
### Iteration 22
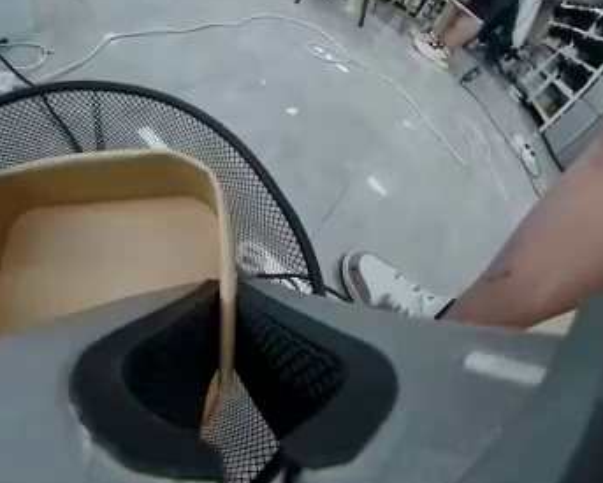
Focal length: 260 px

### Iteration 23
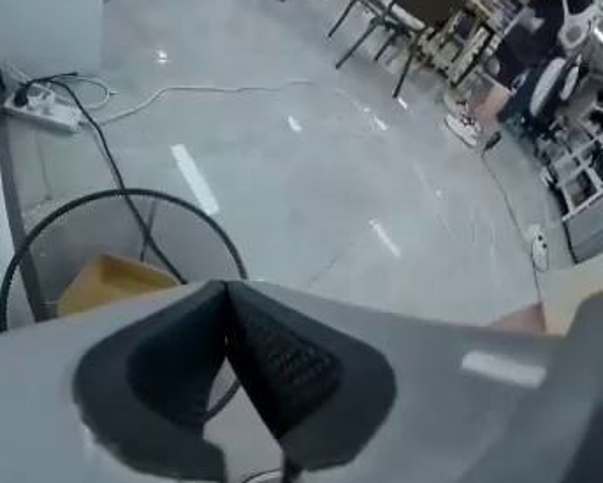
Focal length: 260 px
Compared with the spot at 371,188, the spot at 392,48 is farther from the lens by 41 in.
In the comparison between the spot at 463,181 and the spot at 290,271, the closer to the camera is the spot at 290,271.
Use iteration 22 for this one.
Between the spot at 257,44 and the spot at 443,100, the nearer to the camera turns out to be the spot at 257,44.
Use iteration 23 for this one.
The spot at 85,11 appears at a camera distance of 12 in.
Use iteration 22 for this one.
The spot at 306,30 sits 34 in from the camera.
